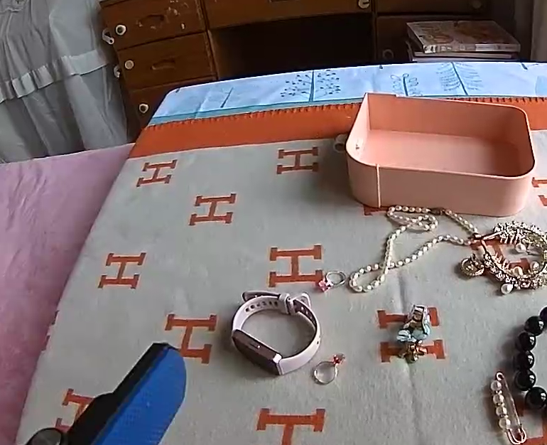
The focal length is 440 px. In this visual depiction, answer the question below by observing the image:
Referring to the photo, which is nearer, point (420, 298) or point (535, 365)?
point (535, 365)

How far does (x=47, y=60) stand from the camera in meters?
1.230

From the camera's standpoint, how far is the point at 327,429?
0.853 feet

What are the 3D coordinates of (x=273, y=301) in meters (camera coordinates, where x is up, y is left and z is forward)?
(-0.059, 0.001, 0.327)

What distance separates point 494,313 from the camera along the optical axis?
28.9cm

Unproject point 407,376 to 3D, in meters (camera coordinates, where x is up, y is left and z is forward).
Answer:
(-0.105, -0.087, 0.272)

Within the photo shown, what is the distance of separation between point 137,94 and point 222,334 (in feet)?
4.118

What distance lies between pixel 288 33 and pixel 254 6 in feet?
1.041

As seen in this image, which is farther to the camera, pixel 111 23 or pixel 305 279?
pixel 111 23

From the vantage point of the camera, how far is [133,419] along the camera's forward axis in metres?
0.088

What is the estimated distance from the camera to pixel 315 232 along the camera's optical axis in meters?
0.388

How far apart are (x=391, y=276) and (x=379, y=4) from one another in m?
1.005

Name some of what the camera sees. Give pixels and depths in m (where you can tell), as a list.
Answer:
- orange-and-cream H-pattern blanket [291,442]: 0.259 m
- empty pink tray [442,177]: 0.347 m
- pearl necklace [403,252]
- pink smartwatch [275,333]: 0.321 m
- blue charm [414,328]: 0.289 m

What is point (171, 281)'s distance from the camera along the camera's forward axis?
38.3 centimetres

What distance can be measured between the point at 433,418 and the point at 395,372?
43 millimetres

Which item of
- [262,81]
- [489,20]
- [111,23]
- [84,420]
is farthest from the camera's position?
[111,23]

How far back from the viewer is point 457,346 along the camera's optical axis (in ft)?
0.913

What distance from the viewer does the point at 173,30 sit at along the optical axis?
48.12 inches
